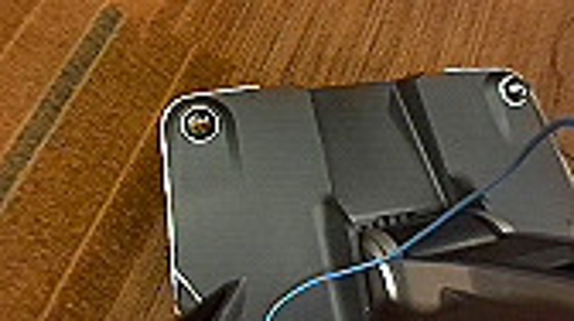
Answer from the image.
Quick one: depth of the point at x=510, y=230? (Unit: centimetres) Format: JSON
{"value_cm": 33.9}
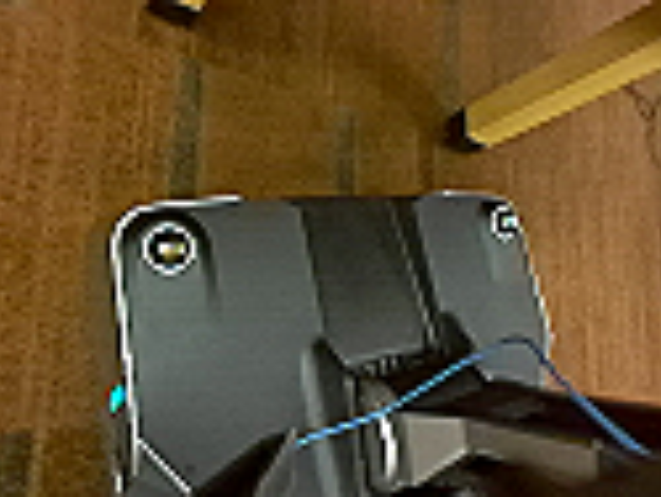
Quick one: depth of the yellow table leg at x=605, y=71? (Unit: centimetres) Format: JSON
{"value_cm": 83.7}
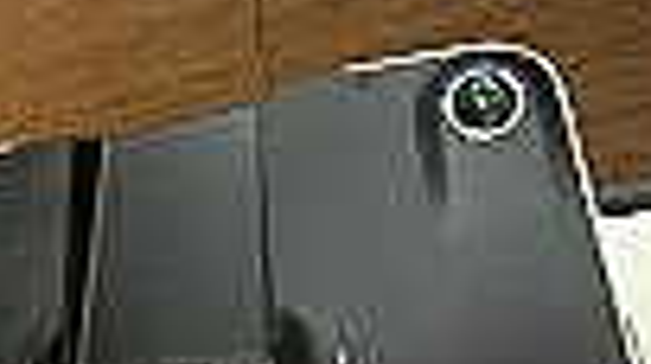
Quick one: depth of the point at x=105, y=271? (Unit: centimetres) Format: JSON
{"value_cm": 50.7}
